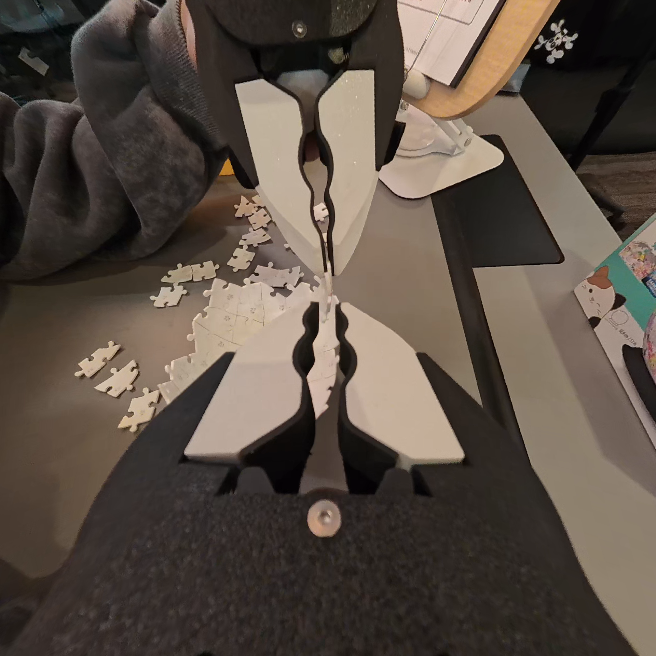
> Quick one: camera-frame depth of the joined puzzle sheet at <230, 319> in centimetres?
23.9
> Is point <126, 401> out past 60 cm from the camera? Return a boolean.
false
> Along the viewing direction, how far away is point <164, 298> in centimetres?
31.6
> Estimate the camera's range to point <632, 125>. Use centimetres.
72.4
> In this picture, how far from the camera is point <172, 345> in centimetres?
28.6
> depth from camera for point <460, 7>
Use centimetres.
21.2
